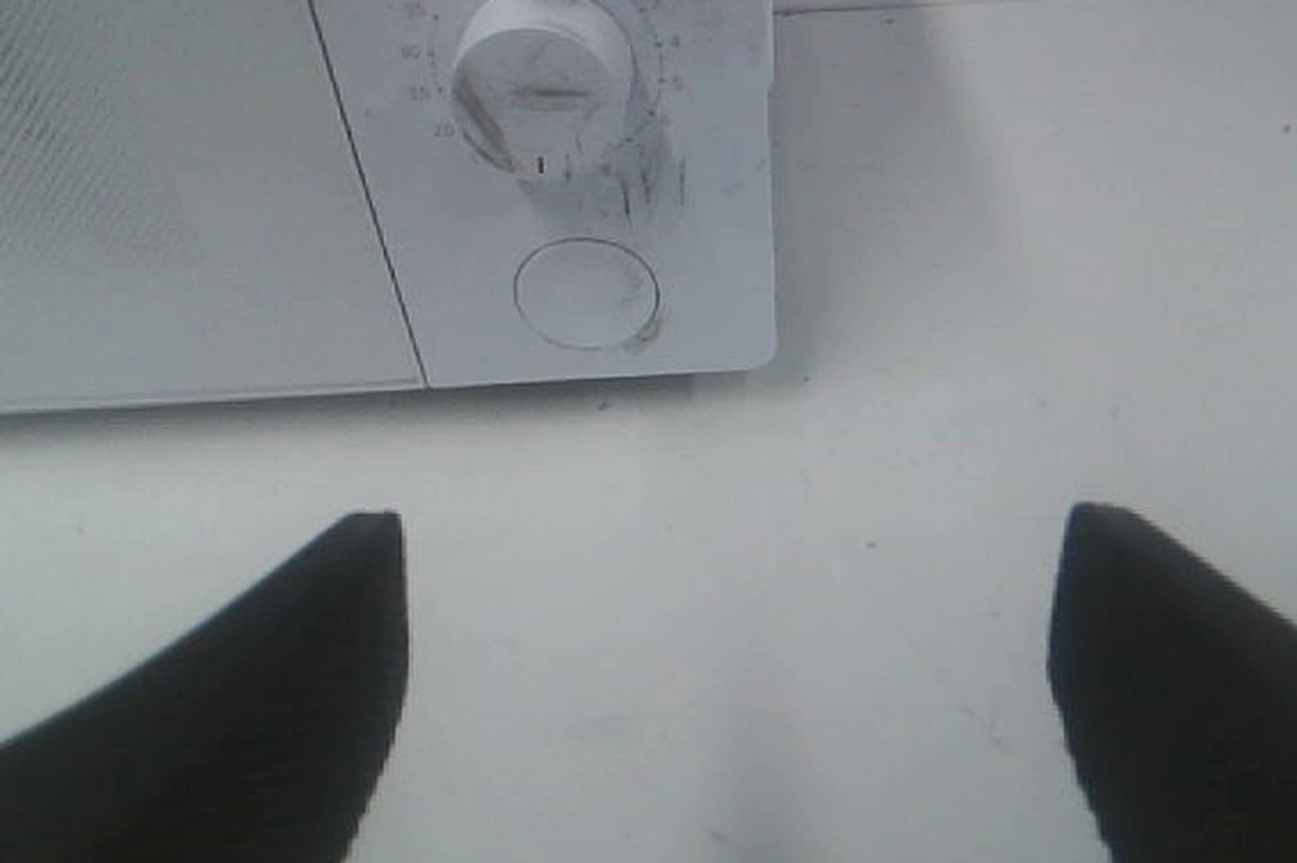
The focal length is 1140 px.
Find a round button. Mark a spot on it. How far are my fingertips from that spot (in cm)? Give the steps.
Where the fingertips would meet: at (731, 590), depth ≈ 12.0 cm
Round button: at (585, 291), depth ≈ 28.2 cm
Forward = object depth - fingertip depth = 28.2 - 12.0 = 16.2 cm
Right of the fingertips ≈ -3.6 cm
Down from the fingertips ≈ -3.2 cm
Straight-line distance = √(forward² + right² + down²) = √(16.2² + (-3.6)² + (-3.2)²) = 16.9 cm
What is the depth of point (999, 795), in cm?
22.6
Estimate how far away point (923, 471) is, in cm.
29.3
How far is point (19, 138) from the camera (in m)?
0.256
